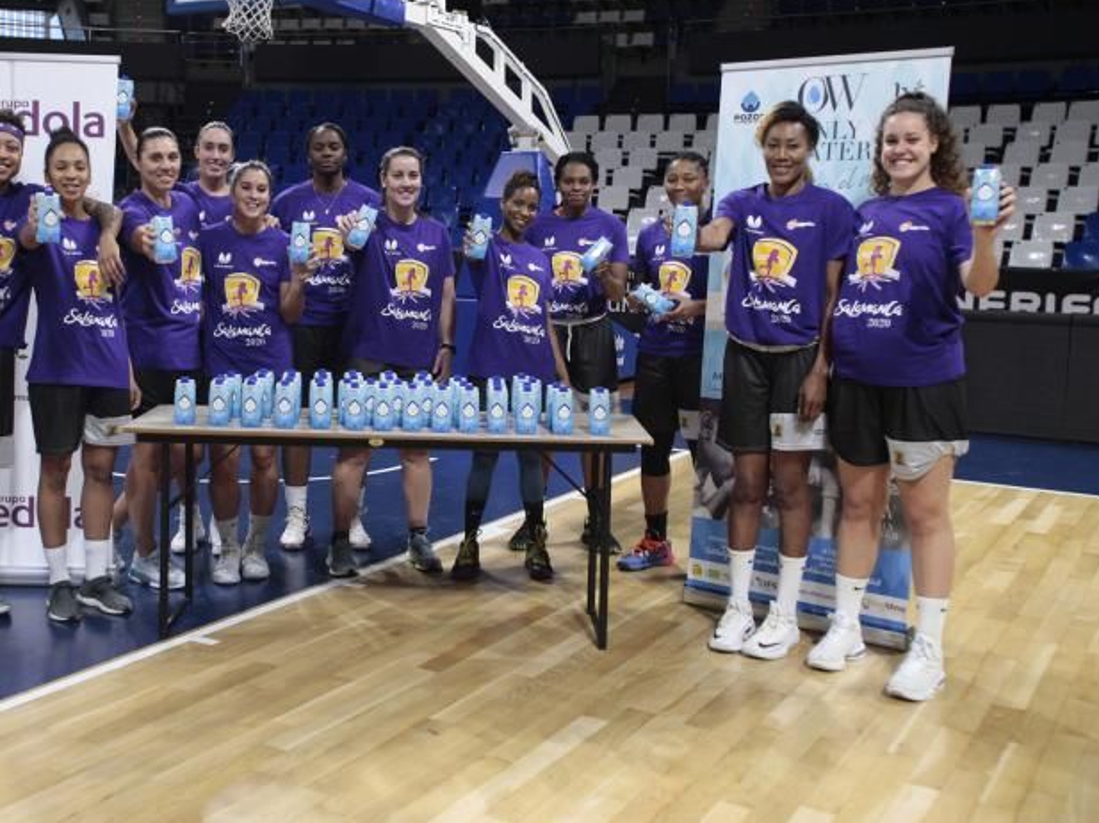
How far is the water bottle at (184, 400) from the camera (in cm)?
390.0
